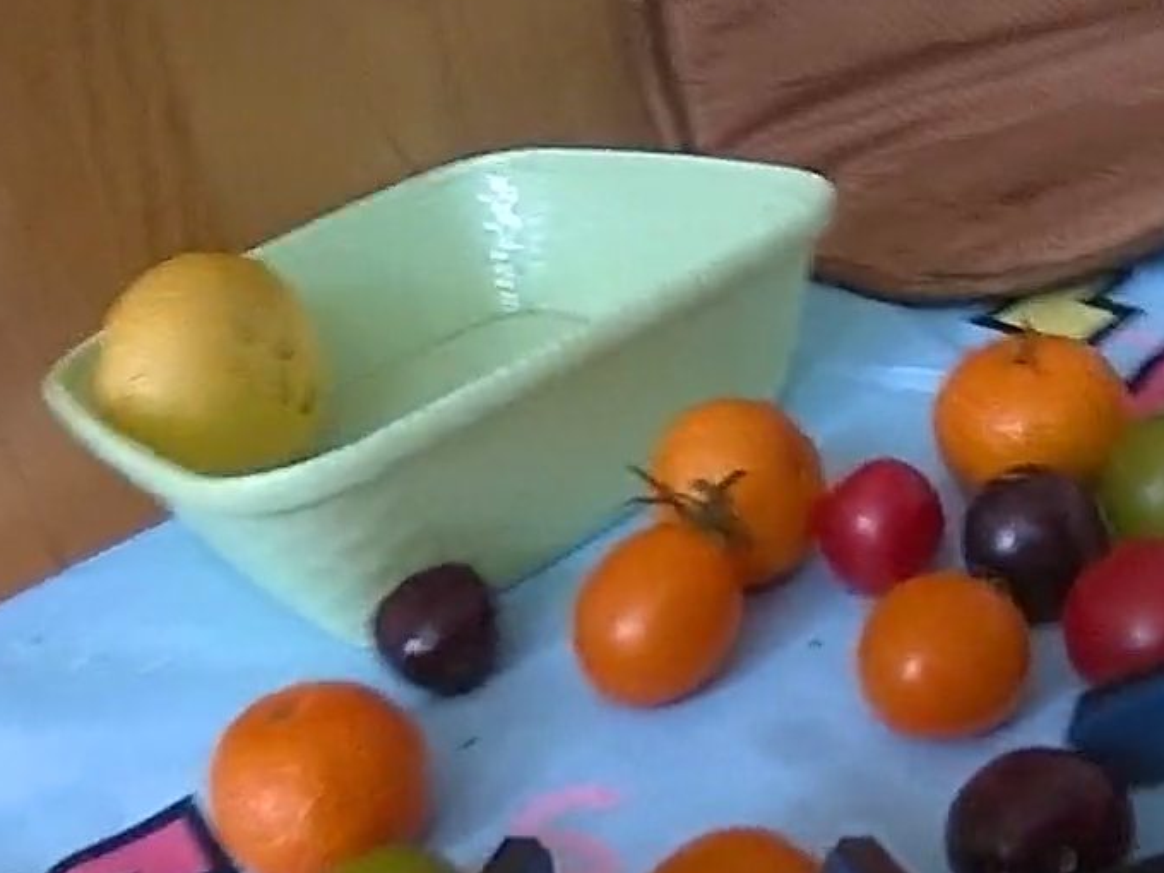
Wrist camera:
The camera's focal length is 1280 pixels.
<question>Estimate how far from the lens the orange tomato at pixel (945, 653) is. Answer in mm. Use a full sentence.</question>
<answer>The distance from the camera to the orange tomato at pixel (945, 653) is 201 millimeters.</answer>
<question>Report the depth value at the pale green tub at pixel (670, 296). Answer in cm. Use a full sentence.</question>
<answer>Along the camera's viewing axis, the pale green tub at pixel (670, 296) is 25.4 centimeters out.</answer>
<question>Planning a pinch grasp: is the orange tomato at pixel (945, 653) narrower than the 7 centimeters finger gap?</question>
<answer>yep</answer>
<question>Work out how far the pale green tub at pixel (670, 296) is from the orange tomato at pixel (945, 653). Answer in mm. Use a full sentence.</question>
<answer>A string stretched from the pale green tub at pixel (670, 296) to the orange tomato at pixel (945, 653) would measure 98 millimeters.</answer>
